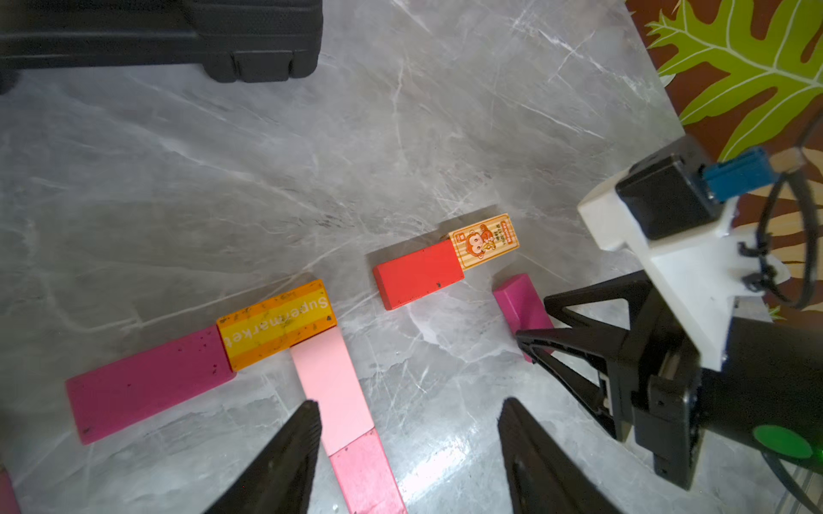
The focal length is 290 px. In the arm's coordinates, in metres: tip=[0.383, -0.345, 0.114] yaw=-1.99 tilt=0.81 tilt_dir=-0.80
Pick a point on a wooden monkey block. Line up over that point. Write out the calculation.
Wooden monkey block: at (486, 240)
Going straight down, the gripper lands at: (358, 382)
Error right in the image ~ 0.095 m
Error up in the image ~ 0.092 m
Image right, in the arm's axes = (cos(yaw), sin(yaw)) = (cos(-1.99), sin(-1.99)) = (-0.407, -0.913)
Image up, in the arm's axes = (-sin(yaw), cos(yaw)) = (0.913, -0.407)
Move = error right * image right + error up * image up = 0.095 * (-0.407, -0.913) + 0.092 * (0.913, -0.407) = (0.045, -0.124) m
New position = tip + move = (0.383, -0.345) + (0.045, -0.124) = (0.428, -0.469) m
Distance to move = sqrt(0.045**2 + (-0.124)**2) = 0.132 m
Lined up to begin with (within 0.02 m)? 0.132 >= 0.02, so no
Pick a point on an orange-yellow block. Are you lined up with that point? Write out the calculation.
Orange-yellow block: at (279, 322)
Going straight down, the gripper lands at: (358, 382)
Error right in the image ~ -0.047 m
Error up in the image ~ 0.032 m
Image right, in the arm's axes = (cos(yaw), sin(yaw)) = (cos(-1.99), sin(-1.99)) = (-0.407, -0.913)
Image up, in the arm's axes = (-sin(yaw), cos(yaw)) = (0.913, -0.407)
Move = error right * image right + error up * image up = -0.047 * (-0.407, -0.913) + 0.032 * (0.913, -0.407) = (0.048, 0.030) m
New position = tip + move = (0.383, -0.345) + (0.048, 0.030) = (0.431, -0.315) m
Distance to move = sqrt(0.048**2 + 0.030**2) = 0.057 m
Lined up (within 0.02 m)? 0.057 >= 0.02, so no
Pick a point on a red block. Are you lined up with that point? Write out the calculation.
Red block: at (419, 273)
Going straight down, the gripper lands at: (358, 382)
Error right in the image ~ 0.038 m
Error up in the image ~ 0.064 m
Image right, in the arm's axes = (cos(yaw), sin(yaw)) = (cos(-1.99), sin(-1.99)) = (-0.407, -0.913)
Image up, in the arm's axes = (-sin(yaw), cos(yaw)) = (0.913, -0.407)
Move = error right * image right + error up * image up = 0.038 * (-0.407, -0.913) + 0.064 * (0.913, -0.407) = (0.043, -0.061) m
New position = tip + move = (0.383, -0.345) + (0.043, -0.061) = (0.426, -0.406) m
Distance to move = sqrt(0.043**2 + (-0.061)**2) = 0.075 m
Lined up (within 0.02 m)? 0.075 >= 0.02, so no
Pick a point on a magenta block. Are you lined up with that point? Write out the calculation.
Magenta block: at (147, 385)
Going straight down, the gripper lands at: (358, 382)
Error right in the image ~ -0.102 m
Error up in the image ~ 0.003 m
Image right, in the arm's axes = (cos(yaw), sin(yaw)) = (cos(-1.99), sin(-1.99)) = (-0.407, -0.913)
Image up, in the arm's axes = (-sin(yaw), cos(yaw)) = (0.913, -0.407)
Move = error right * image right + error up * image up = -0.102 * (-0.407, -0.913) + 0.003 * (0.913, -0.407) = (0.044, 0.092) m
New position = tip + move = (0.383, -0.345) + (0.044, 0.092) = (0.427, -0.253) m
Distance to move = sqrt(0.044**2 + 0.092**2) = 0.102 m
Lined up (within 0.02 m)? 0.102 >= 0.02, so no
